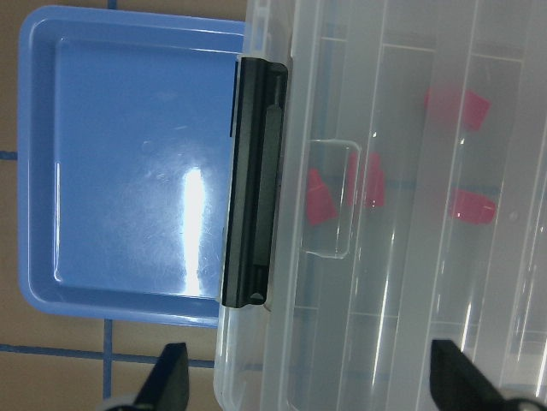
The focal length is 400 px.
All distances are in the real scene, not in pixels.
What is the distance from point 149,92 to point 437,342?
1.305 ft

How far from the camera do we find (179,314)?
0.453 meters

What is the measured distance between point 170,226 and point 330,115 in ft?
0.727

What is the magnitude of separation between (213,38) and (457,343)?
0.442 m

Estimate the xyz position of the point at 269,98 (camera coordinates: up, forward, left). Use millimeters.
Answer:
(74, 273, 4)

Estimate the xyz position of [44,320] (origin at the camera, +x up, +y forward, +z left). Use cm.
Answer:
(-13.8, 48.0, 28.0)

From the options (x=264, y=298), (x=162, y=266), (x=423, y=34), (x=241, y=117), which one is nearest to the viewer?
(x=241, y=117)

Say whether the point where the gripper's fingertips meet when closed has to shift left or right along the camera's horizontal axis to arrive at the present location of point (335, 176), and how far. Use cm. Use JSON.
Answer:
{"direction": "right", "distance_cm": 5.5}

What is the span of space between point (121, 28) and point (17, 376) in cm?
43.6

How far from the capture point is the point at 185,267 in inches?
18.38

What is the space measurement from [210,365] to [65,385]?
0.186 metres

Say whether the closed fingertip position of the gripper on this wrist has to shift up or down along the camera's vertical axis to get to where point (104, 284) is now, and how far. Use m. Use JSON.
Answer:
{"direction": "down", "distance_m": 0.035}

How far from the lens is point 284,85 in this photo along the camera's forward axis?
0.901 feet

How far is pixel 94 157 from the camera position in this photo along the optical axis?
1.473 ft

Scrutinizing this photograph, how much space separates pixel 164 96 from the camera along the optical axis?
439 mm

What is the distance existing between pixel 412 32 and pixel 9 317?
57.2 centimetres

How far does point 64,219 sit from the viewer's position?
1.507 ft

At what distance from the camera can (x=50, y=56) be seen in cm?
42.9

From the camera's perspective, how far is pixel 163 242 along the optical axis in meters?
0.463

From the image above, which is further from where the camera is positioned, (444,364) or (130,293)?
(130,293)

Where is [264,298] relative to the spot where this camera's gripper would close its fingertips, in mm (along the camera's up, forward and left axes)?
(-11, 138, 21)

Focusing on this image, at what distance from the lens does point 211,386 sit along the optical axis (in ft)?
1.600

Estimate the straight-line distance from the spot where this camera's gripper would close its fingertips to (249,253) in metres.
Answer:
0.132

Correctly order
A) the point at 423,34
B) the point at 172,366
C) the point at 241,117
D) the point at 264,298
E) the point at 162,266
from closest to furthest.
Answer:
1. the point at 172,366
2. the point at 241,117
3. the point at 264,298
4. the point at 423,34
5. the point at 162,266

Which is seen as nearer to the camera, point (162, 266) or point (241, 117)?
point (241, 117)

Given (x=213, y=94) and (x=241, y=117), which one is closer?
(x=241, y=117)

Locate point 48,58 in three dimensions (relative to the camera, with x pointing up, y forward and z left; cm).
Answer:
(16.0, 42.7, 24.6)
